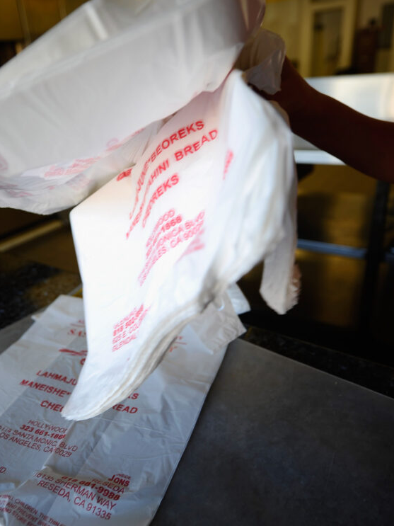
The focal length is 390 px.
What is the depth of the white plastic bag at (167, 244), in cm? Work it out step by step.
Edges: (235, 71), (66, 418)
Real span ≈ 31.8 cm
Span in the image = √((235 − 66)² + (418 − 71)²) = 386 px
Depth = focal length × real span / span in the image = 390 × 31.8 / 386 = 32.1 cm
